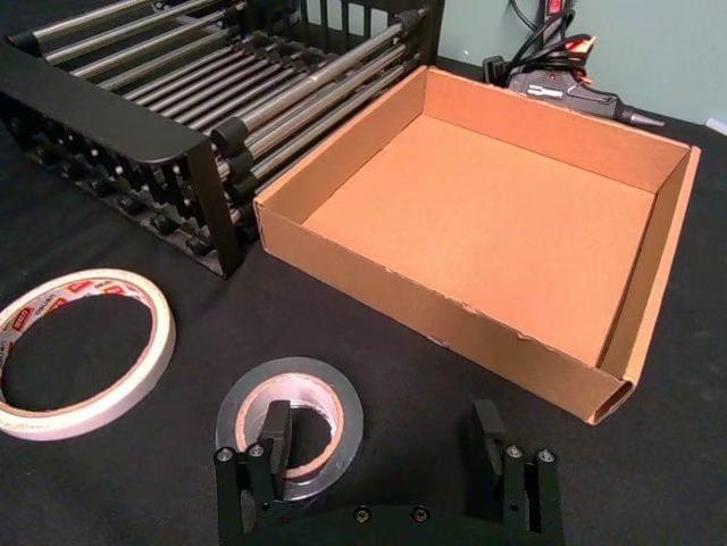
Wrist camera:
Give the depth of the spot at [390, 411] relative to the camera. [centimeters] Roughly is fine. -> Approximately 21 cm
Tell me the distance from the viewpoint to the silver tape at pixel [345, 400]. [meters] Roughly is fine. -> Approximately 0.20 m
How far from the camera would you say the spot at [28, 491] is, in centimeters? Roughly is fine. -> Approximately 18 cm
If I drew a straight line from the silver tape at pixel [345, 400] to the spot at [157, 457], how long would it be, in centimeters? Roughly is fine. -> Approximately 9 cm
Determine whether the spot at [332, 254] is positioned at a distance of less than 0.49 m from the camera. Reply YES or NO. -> YES
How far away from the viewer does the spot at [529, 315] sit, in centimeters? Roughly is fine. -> Approximately 24 cm
